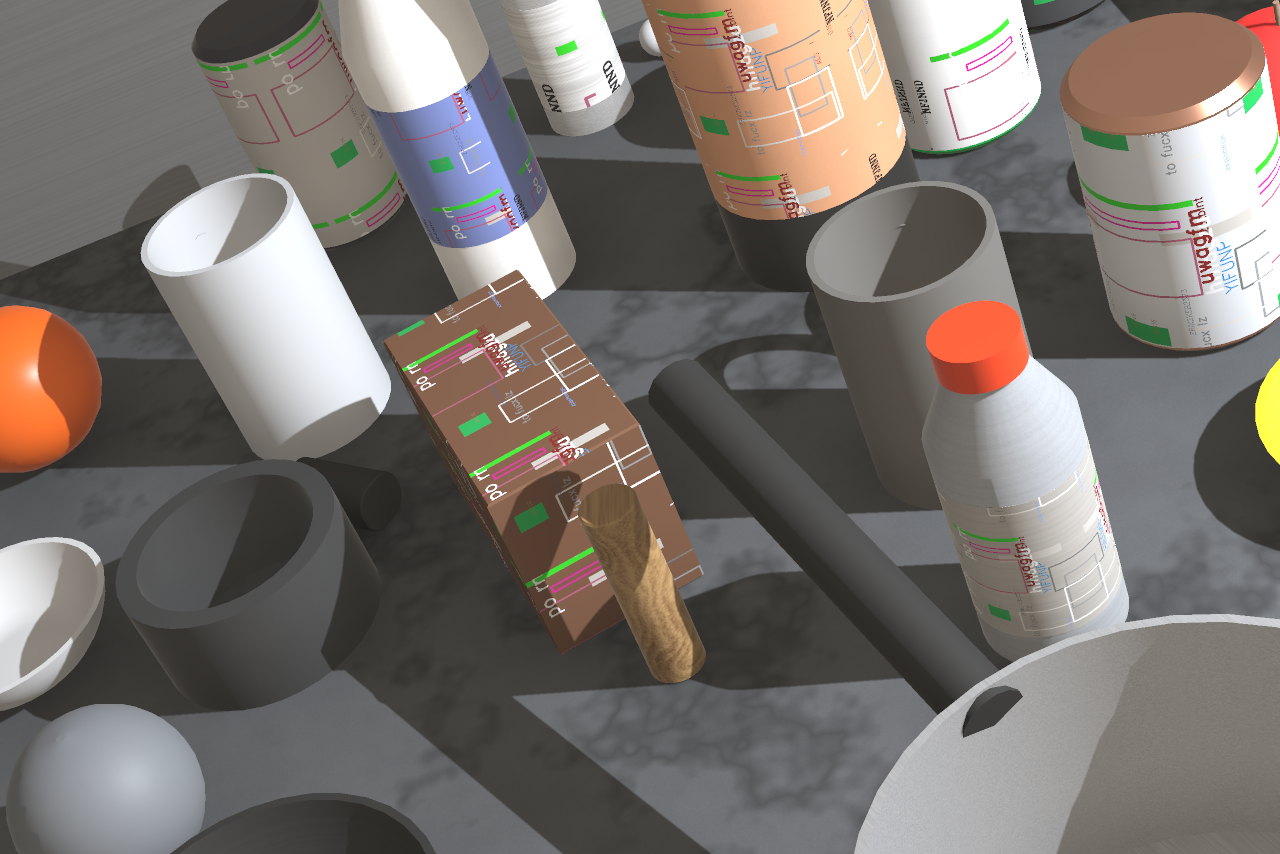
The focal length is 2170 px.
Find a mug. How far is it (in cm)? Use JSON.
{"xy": [267, 316], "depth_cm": 92.2}
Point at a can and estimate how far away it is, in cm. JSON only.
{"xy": [1180, 177], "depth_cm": 77.8}
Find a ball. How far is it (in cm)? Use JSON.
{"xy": [105, 785], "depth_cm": 75.5}
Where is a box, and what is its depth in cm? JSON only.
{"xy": [534, 447], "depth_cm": 79.0}
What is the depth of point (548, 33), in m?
1.066
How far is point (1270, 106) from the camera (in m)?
0.785
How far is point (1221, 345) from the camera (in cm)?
82.6
